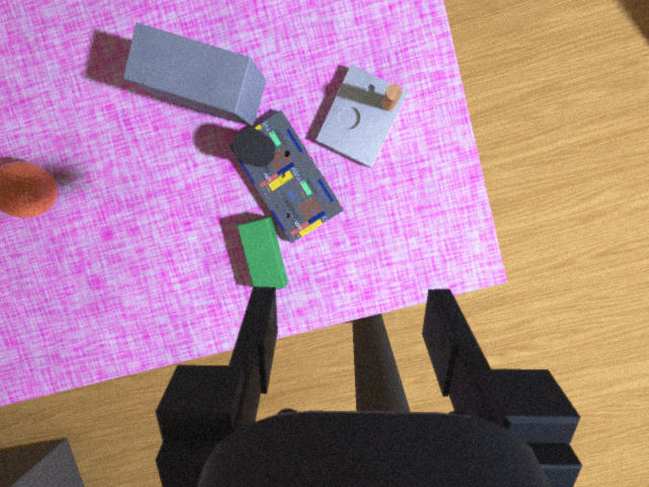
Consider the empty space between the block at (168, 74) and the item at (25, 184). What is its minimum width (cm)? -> 13 cm
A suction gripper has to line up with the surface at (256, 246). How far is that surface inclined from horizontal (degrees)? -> 0 degrees
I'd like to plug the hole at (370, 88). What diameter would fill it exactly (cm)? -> 1 cm
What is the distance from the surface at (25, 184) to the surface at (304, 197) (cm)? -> 27 cm
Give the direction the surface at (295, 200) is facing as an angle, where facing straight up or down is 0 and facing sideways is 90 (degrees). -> 0 degrees
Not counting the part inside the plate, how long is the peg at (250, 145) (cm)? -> 4 cm
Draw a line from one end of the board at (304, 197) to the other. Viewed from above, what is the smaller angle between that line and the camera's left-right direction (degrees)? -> 58 degrees
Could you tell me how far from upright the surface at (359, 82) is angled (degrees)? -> 90 degrees
